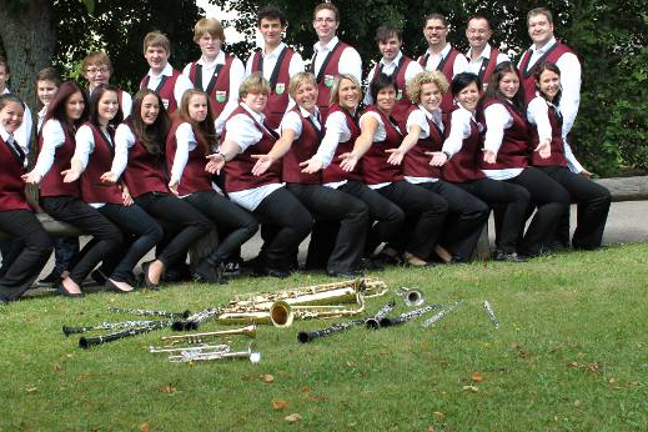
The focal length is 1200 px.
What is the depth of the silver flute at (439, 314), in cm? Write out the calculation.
Endpoints: (422, 327), (460, 301)
Actual span ~ 28.9 cm
Span in the image = sqrt((460 - 422)**2 + (327 - 301)**2) = 46 px
Distance from the camera = focal length * actual span / span in the image = 1200 * 28.9 / 46 = 753.9 cm
